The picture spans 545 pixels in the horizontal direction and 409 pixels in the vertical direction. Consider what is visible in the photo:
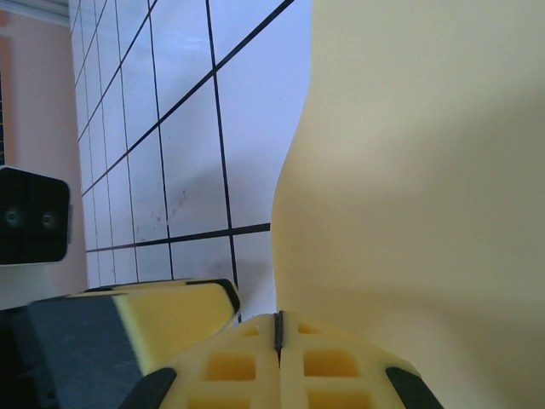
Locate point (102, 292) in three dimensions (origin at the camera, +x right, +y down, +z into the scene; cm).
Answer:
(-6.9, 3.4, 13.6)

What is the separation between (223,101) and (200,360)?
16.4cm

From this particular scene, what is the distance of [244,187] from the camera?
0.19 m

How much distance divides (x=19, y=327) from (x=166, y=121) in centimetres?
18.7

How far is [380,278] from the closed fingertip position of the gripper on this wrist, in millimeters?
46

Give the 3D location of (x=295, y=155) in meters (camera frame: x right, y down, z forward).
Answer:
(0.011, -0.024, 0.152)

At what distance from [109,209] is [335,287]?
38.9cm

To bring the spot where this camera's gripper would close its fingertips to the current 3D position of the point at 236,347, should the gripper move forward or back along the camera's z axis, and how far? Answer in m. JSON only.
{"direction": "back", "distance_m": 0.022}

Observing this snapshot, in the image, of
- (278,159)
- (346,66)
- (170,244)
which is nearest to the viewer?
(346,66)

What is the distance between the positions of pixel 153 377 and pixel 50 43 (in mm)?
798

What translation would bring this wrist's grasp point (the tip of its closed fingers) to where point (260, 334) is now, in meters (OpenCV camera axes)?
(-0.005, -0.005, -0.015)

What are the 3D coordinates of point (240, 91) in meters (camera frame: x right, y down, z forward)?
(-0.018, -0.065, 0.186)

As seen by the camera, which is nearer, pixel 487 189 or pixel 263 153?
pixel 487 189

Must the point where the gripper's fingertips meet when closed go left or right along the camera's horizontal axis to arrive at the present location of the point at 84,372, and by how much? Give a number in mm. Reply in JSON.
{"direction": "left", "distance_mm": 66}

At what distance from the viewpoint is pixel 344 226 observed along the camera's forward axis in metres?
0.13

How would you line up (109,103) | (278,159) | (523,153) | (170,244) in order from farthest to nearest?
(109,103) > (170,244) > (278,159) > (523,153)

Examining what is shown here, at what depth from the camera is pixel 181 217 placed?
10.05 inches

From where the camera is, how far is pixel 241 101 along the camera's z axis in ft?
0.61

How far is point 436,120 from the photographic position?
10.2 cm

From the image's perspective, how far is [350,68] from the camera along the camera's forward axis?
0.416 ft

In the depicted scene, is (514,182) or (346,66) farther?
(346,66)

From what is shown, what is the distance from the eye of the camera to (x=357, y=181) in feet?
0.41

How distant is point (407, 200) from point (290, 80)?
7.9cm

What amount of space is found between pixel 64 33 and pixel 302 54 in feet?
2.38

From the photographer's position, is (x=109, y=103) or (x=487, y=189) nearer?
(x=487, y=189)

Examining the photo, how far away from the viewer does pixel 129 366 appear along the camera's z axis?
111 millimetres

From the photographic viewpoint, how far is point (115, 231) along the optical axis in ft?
1.38
